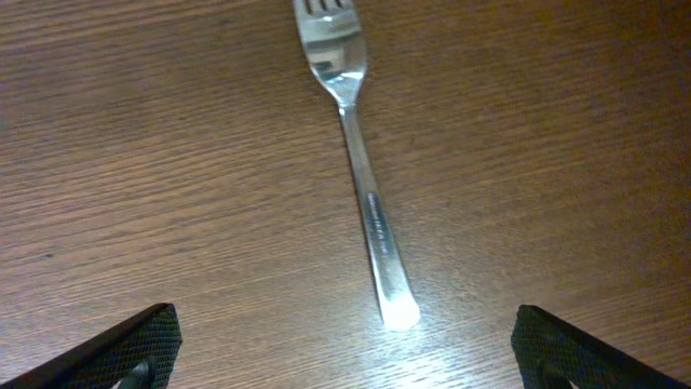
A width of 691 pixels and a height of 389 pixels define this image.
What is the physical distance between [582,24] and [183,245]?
229 millimetres

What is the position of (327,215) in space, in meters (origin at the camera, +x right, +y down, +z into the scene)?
(-0.007, 0.011, 0.174)

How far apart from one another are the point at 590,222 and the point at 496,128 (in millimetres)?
77

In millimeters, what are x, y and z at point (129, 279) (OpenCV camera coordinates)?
(-102, 41, 166)

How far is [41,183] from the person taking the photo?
0.513 feet

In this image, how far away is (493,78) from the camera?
0.575 feet

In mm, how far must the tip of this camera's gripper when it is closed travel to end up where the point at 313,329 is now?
93

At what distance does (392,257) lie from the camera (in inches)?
7.05

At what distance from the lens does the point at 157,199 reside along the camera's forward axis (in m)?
0.163

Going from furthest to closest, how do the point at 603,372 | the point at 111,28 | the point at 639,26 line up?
the point at 639,26, the point at 111,28, the point at 603,372

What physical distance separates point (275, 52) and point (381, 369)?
0.170 metres

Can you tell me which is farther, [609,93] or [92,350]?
[609,93]

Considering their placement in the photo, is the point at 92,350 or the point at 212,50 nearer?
the point at 92,350

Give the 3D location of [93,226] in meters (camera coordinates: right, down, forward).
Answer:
(-0.116, 0.015, 0.161)

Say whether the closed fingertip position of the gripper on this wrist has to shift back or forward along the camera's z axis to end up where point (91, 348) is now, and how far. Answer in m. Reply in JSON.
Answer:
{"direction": "back", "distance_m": 0.028}

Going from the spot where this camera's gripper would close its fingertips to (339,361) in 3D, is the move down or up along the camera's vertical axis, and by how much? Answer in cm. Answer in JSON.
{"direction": "down", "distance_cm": 5.4}

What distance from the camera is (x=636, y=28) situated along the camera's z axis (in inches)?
7.14

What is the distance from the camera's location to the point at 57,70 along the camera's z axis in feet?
0.499

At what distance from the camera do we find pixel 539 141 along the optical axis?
0.182 metres

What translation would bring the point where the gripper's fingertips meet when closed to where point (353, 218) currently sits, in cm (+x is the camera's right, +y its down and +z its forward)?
(0.6, -2.2, 8.1)

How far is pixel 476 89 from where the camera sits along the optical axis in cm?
17.5

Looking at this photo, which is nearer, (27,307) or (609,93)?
(27,307)

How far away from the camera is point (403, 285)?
0.181 metres

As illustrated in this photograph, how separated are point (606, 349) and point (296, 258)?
0.428 ft

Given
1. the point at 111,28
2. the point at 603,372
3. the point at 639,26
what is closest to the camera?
the point at 603,372

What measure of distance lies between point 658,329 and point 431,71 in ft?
0.665

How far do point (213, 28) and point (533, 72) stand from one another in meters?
0.158
